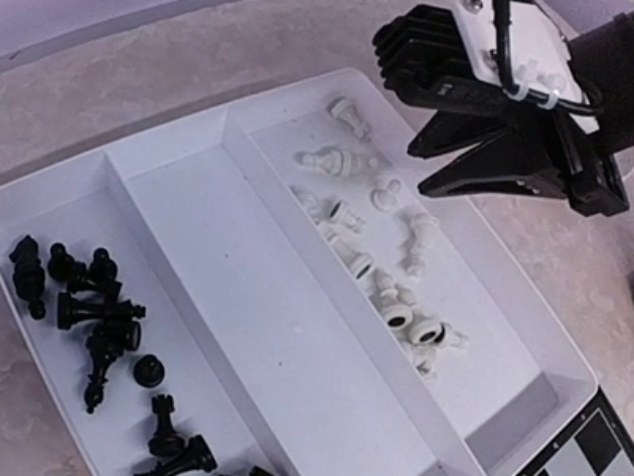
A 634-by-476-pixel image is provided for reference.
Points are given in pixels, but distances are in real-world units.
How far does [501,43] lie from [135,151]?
21.3cm

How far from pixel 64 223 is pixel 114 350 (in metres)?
0.08

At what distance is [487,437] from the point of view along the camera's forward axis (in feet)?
0.98

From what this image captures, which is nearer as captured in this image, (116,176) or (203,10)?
(116,176)

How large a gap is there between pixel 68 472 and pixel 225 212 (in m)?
0.17

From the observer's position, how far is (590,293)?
0.39 m

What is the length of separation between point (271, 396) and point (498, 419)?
0.14 meters

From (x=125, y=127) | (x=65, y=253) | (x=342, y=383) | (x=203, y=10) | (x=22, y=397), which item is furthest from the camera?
(x=203, y=10)

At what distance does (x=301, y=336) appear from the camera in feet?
0.99

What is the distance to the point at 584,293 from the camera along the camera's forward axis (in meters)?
0.39

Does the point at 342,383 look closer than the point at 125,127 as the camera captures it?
Yes

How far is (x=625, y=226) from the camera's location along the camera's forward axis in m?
0.44

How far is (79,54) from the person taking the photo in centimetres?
36.9

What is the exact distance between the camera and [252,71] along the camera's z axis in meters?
0.40

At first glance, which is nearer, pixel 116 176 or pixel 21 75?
pixel 116 176

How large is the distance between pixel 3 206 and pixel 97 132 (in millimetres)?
88

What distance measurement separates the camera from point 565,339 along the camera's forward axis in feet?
1.03

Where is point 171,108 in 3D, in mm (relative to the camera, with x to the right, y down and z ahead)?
(-96, -89, 362)

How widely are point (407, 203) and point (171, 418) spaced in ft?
0.68

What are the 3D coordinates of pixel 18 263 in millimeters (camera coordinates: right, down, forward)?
(-157, 11, 266)

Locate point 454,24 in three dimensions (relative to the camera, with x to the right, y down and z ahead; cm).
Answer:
(5.1, -7.8, 19.1)

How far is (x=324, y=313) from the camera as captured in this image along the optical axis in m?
0.31

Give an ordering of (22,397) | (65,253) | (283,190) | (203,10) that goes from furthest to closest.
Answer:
(203,10), (283,190), (65,253), (22,397)
